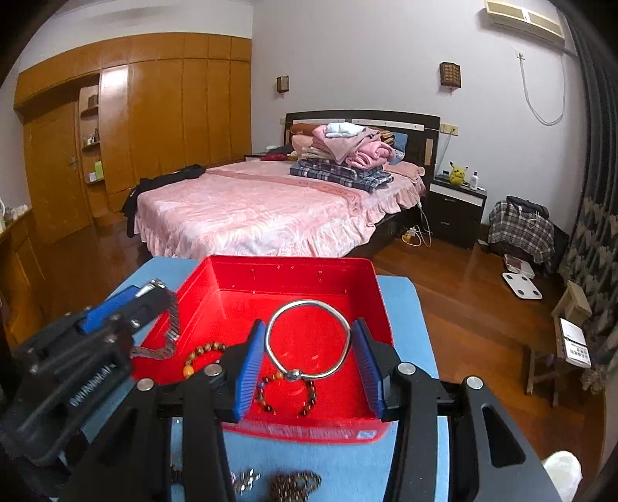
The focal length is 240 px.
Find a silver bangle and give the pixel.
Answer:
[309, 340]

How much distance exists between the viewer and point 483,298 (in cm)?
110.2

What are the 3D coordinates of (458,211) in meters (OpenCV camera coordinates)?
(1.160, -0.407, 1.545)

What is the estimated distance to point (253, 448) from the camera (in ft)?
0.551

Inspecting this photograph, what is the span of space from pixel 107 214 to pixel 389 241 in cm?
315.8

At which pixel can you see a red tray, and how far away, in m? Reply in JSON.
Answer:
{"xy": [371, 294], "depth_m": 0.289}

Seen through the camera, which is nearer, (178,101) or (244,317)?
(244,317)

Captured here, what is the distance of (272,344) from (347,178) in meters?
1.146

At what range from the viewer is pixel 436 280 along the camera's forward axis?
126.7cm

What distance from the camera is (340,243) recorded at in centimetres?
105.8

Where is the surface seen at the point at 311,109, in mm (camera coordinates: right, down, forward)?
(27, -1889, 2464)

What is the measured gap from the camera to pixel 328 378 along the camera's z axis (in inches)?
9.46

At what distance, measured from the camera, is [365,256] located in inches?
54.96

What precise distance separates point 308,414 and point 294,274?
0.200 metres

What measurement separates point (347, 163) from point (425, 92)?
4.561ft

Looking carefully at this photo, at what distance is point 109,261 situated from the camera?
1533 mm

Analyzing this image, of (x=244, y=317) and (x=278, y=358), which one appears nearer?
(x=278, y=358)

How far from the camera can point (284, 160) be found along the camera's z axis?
225.4cm

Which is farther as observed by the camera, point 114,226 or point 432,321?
point 114,226
